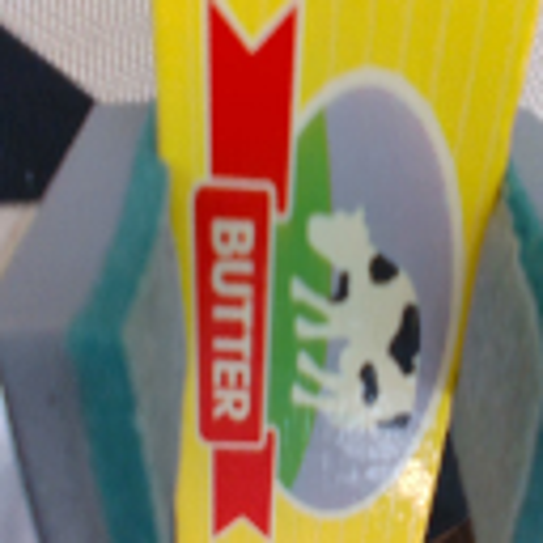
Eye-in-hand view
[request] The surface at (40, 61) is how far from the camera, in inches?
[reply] 7.0
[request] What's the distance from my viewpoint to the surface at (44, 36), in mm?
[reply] 176
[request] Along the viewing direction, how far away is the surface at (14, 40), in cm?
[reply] 17.5
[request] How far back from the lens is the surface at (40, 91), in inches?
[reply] 7.0
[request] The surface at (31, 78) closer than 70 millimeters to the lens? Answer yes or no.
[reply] no
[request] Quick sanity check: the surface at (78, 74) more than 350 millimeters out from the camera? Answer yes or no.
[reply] no
